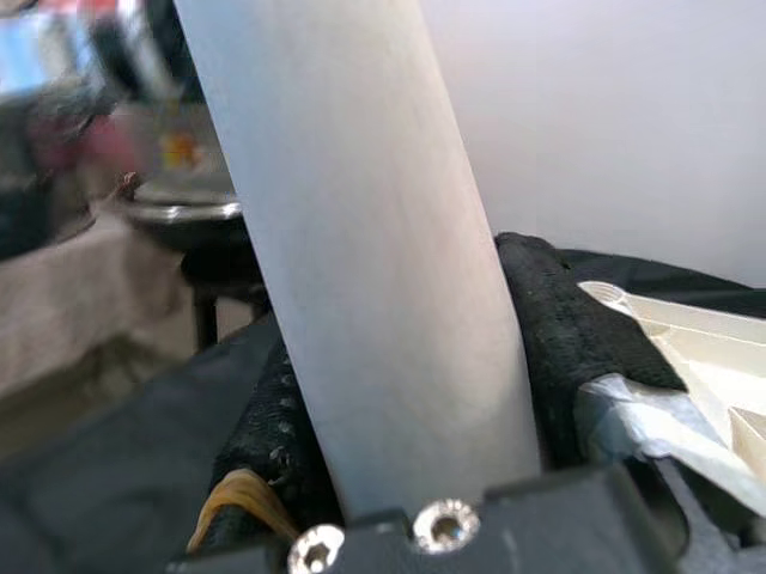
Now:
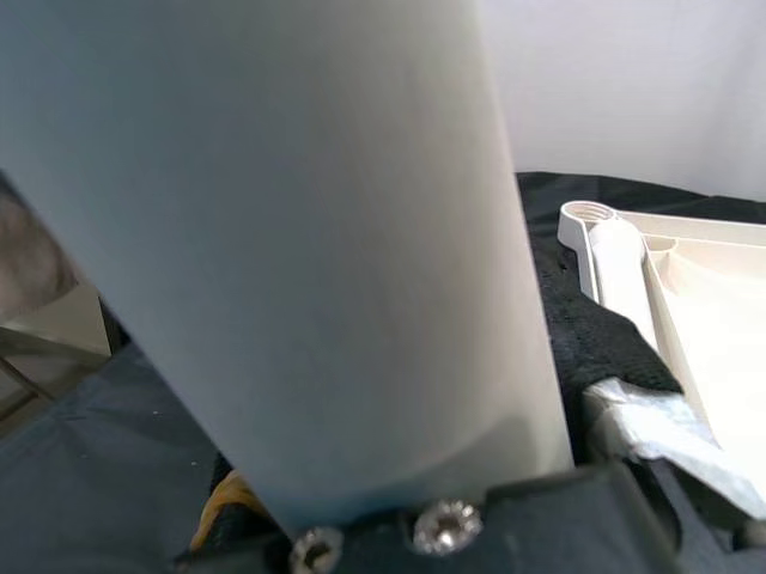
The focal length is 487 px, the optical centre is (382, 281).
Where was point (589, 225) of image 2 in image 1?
hidden
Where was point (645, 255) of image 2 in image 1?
hidden
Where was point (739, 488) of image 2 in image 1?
on the gripper
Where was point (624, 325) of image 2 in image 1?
on the gripper
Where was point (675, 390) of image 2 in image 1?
on the gripper
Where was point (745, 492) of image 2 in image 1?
on the gripper
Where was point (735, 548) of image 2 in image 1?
on the gripper
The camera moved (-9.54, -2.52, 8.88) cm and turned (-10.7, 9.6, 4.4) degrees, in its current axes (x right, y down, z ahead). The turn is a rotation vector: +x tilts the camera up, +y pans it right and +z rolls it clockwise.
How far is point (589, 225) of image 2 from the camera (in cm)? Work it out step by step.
Same point in image 1: hidden, so can't triangulate
Depth: about 46.4 cm
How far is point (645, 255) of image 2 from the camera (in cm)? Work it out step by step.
Same point in image 1: hidden, so can't triangulate
Depth: about 42.8 cm
